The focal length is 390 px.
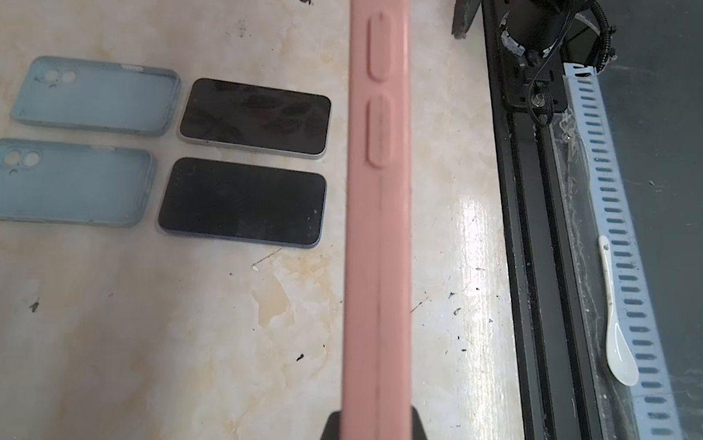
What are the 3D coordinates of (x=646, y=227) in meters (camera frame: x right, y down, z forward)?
(0.298, 0.007, 0.386)

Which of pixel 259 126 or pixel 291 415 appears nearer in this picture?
pixel 291 415

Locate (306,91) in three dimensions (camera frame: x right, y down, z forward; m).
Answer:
(-0.049, -0.133, 0.433)

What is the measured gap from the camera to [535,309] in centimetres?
35.8

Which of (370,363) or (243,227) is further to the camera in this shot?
(243,227)

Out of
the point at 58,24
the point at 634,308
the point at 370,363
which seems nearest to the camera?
the point at 370,363

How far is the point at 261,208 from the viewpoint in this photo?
373mm

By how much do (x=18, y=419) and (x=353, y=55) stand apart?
0.387 m

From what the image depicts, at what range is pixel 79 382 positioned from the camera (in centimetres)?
32.1

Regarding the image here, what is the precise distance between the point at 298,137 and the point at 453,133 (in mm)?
167

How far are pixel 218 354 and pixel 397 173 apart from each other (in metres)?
0.312

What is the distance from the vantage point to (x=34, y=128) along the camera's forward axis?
0.403 m

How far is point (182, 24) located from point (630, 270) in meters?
0.540

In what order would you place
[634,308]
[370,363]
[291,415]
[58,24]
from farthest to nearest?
[58,24] > [634,308] > [291,415] > [370,363]

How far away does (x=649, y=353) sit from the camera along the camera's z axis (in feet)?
1.119

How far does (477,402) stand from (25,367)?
36.4 cm

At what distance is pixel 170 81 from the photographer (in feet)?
1.405

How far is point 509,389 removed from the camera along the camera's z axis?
32.9cm

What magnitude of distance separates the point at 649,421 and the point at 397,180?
38.8cm

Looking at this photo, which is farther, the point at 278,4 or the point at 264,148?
the point at 278,4

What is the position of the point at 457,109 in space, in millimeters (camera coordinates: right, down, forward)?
(119, -117, 434)

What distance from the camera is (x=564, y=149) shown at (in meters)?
0.415

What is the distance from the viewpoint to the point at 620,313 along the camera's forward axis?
353mm
